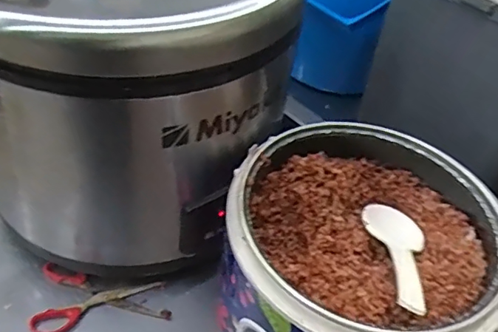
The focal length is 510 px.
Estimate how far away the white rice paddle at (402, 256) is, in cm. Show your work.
Endpoints: (375, 203), (424, 315)
True size ≈ 11.3 cm
Size in pixels = √((424 − 375)² + (315 − 203)²) = 122 px
Depth = focal length × true size / size in pixels = 510 × 11.3 / 122 = 47.2 cm
